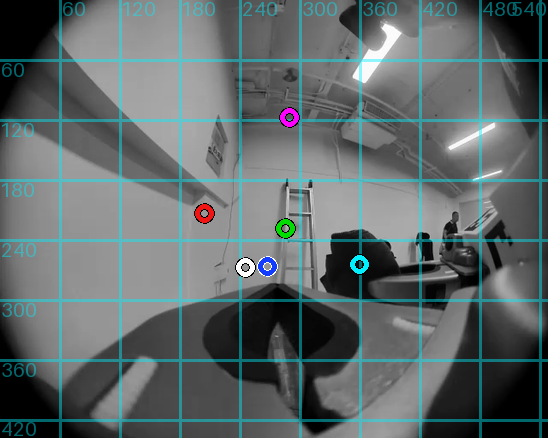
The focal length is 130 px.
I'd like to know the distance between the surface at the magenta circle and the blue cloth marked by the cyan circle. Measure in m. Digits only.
2.5
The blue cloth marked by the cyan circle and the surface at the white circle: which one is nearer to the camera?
blue cloth marked by the cyan circle
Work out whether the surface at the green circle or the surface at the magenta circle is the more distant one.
surface at the magenta circle
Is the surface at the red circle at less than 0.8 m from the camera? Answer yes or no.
No.
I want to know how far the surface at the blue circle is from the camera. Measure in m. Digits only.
1.8
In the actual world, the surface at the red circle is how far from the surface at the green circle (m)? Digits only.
1.0
